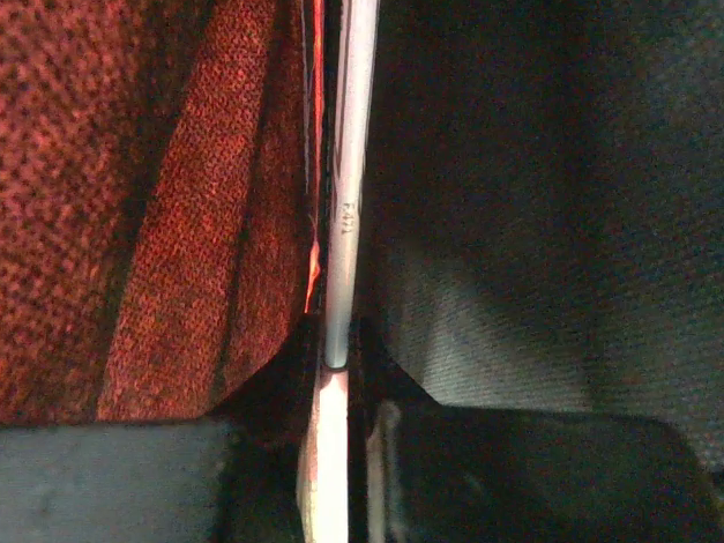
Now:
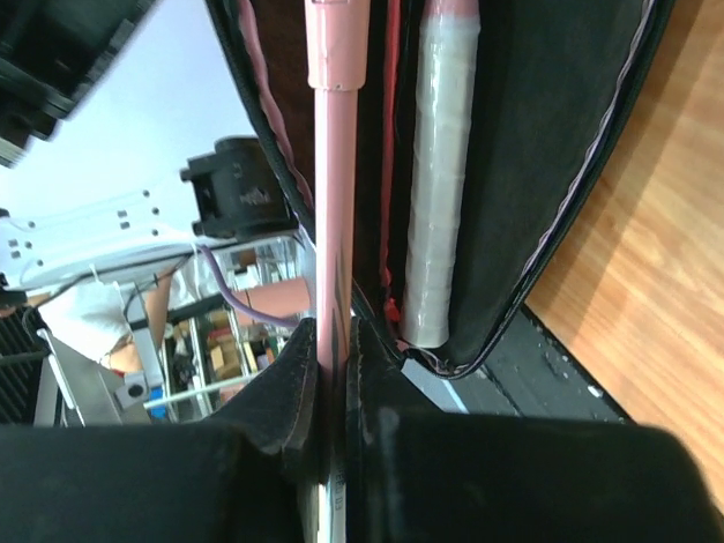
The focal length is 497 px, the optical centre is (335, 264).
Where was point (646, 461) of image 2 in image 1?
on the gripper
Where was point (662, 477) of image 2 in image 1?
on the gripper
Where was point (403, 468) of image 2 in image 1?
on the gripper
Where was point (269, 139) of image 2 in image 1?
moved
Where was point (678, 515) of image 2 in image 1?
on the gripper
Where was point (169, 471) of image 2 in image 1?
on the gripper
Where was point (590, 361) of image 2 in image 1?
out of view
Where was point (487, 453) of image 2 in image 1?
on the gripper
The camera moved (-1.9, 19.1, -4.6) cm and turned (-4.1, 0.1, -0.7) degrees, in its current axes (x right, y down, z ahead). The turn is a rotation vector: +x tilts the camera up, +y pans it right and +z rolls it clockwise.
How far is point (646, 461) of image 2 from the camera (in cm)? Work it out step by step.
Match in image 1: it moves with the camera, so can't triangulate
Depth: about 3.1 cm
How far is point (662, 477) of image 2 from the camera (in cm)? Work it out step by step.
Match in image 1: it moves with the camera, so can't triangulate
Depth: about 3.0 cm
